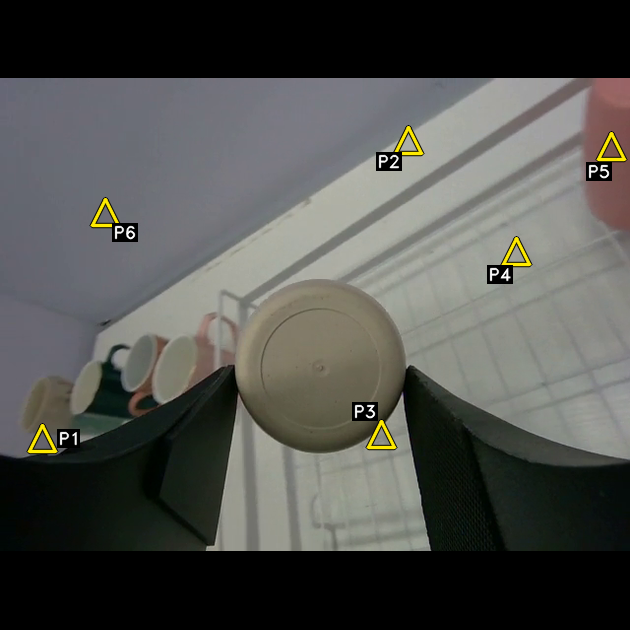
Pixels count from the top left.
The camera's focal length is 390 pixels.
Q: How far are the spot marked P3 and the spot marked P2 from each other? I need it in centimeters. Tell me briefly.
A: Estimated: 36.4 cm.
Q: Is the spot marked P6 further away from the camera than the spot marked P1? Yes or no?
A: no
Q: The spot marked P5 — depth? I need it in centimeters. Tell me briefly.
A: I'd estimate 21.3 cm.
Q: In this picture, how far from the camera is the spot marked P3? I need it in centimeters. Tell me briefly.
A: The spot marked P3 sits about 38.1 cm away.
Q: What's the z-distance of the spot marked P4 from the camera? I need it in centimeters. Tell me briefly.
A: 35.9 cm, roughly.
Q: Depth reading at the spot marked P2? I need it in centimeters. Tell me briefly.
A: It's roughly 49.4 cm from the lens.
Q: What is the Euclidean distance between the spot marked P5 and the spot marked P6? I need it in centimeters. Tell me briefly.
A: Roughly 66.7 cm.
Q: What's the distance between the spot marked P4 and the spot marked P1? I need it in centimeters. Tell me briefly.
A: My estimate is 93.3 cm.
